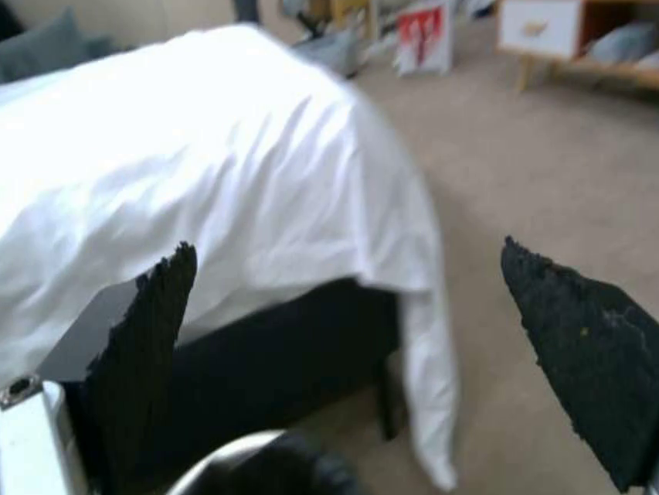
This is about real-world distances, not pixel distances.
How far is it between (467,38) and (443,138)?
4.841 ft

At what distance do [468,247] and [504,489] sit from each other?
595mm

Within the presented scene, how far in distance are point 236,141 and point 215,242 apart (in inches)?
4.34

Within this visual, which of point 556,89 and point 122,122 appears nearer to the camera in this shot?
point 122,122

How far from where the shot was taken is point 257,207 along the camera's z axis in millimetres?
524

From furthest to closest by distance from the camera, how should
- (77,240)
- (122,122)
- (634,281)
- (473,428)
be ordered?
(634,281) → (473,428) → (122,122) → (77,240)

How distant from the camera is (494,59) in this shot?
237.4 cm

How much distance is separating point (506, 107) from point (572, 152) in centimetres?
48.3

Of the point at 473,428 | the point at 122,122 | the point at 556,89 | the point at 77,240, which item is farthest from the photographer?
the point at 556,89

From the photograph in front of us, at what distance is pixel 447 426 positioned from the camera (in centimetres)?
67.3

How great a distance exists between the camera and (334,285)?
0.596 m

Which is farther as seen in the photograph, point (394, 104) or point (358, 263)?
point (394, 104)

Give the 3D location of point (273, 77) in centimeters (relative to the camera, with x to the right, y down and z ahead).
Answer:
(-9.6, -21.7, 64.3)

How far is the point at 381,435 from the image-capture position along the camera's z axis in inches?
31.32

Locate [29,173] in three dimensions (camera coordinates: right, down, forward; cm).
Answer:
(-41.1, -7.6, 50.7)

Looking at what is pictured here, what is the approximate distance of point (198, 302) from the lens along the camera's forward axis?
1.679 ft

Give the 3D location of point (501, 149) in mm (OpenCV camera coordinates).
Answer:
(698, -298, 1547)

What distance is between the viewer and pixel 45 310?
476mm

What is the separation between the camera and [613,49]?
1.484 metres

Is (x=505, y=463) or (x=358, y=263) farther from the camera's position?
(x=505, y=463)

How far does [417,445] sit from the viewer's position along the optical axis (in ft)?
2.264

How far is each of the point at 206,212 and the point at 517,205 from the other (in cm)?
108.9

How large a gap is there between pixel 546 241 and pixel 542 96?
0.985 metres
